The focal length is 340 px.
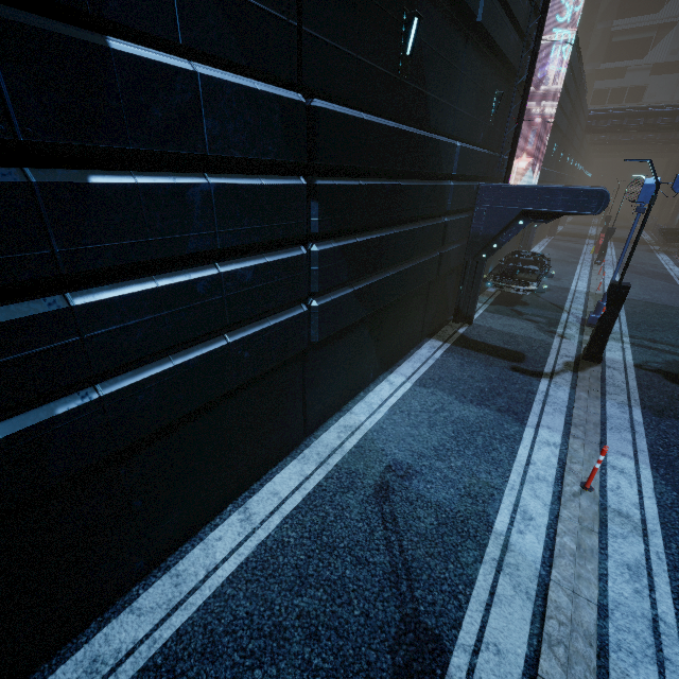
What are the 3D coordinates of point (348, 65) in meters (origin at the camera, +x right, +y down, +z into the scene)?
(0.13, -4.09, 5.07)

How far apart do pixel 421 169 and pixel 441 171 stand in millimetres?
1259

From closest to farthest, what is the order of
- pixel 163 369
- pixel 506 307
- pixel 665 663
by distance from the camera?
pixel 163 369 < pixel 665 663 < pixel 506 307

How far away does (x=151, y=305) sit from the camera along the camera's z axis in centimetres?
342

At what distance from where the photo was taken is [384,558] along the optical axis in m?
4.96

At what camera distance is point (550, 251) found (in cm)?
2761

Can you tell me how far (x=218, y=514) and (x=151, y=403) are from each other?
2788 mm

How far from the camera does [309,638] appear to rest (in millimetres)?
4082

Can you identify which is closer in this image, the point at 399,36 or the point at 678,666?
the point at 678,666

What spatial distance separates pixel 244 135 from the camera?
3.75 metres

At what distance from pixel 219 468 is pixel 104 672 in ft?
7.72

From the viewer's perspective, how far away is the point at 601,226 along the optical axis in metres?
45.4

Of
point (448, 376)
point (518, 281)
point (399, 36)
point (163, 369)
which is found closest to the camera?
point (163, 369)

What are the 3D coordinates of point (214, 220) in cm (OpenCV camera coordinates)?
(-137, -131, 374)

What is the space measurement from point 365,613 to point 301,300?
14.9ft

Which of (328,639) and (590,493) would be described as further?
(590,493)

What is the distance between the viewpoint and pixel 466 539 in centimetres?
527

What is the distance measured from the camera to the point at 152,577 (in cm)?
463

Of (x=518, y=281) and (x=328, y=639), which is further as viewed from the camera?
(x=518, y=281)

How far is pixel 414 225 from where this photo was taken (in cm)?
814

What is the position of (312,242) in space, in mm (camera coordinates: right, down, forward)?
(-434, -1558, 5449)

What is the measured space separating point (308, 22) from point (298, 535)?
7.08 metres

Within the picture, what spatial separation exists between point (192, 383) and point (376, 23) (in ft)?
19.9
